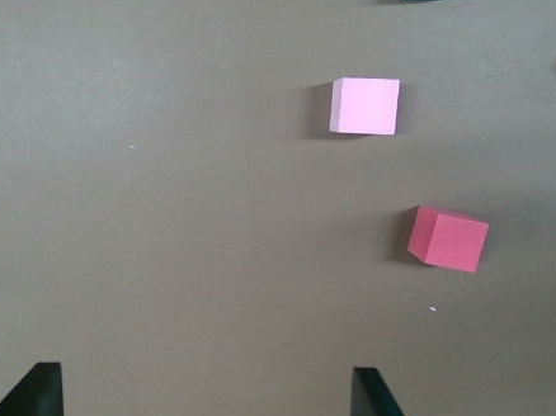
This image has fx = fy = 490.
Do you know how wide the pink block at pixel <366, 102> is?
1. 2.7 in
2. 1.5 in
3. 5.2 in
1
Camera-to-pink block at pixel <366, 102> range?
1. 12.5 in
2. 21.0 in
2
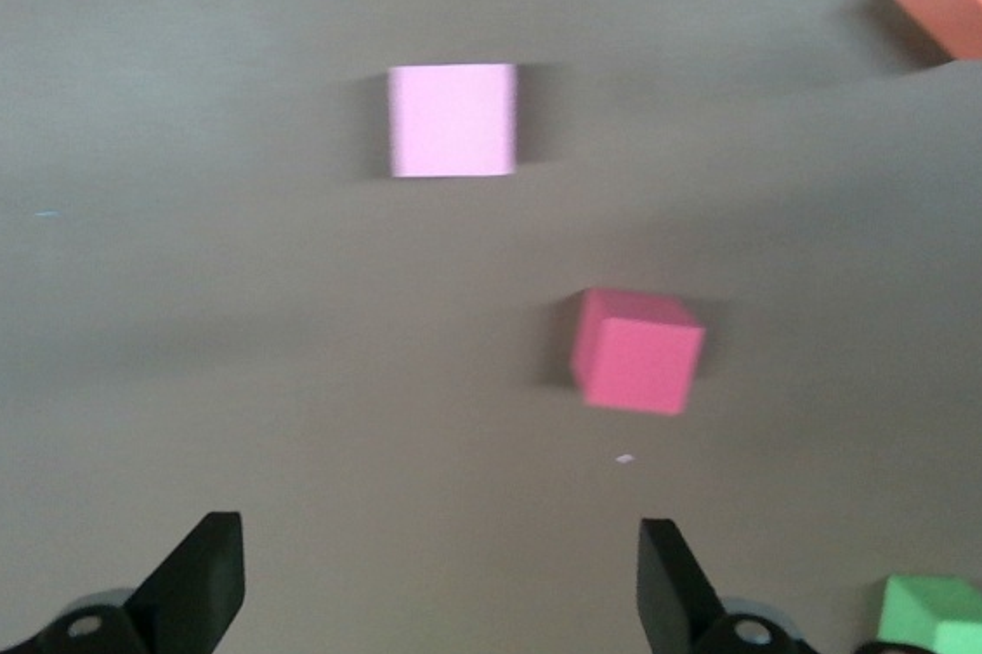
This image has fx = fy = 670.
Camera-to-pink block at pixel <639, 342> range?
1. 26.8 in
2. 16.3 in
2
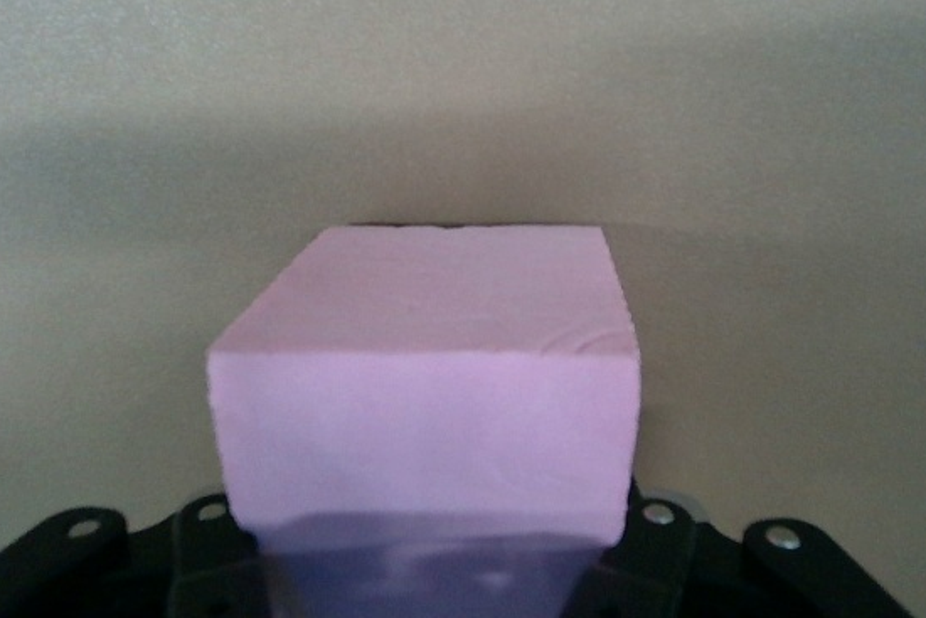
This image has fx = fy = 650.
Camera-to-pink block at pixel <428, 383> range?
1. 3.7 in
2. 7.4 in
1
